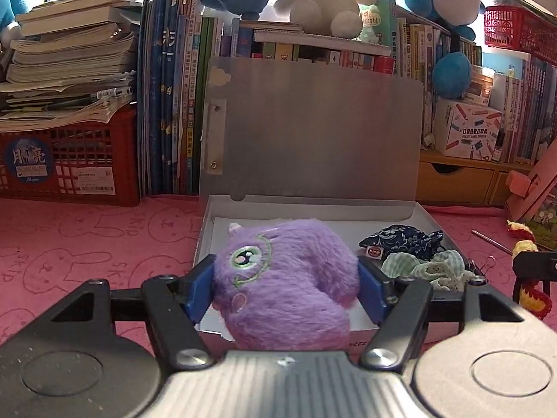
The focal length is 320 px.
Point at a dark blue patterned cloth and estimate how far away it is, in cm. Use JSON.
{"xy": [408, 242], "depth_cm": 34.4}
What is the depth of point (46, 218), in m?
0.353
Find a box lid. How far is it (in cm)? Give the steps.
Position in the image: (314, 132)
Edge pixels: (307, 197), (315, 64)
Size in the image = √((315 − 307)² + (197 − 64)²) = 133 px
Actual size ≈ 18.8 cm
Distance = focal length × actual size / size in the image = 320 × 18.8 / 133 = 45.2 cm
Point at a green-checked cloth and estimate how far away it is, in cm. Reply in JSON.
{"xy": [425, 269], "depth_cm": 26.0}
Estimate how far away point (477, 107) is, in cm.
47.2
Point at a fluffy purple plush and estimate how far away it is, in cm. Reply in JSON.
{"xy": [284, 282], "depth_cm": 12.1}
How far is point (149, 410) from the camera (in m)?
0.042
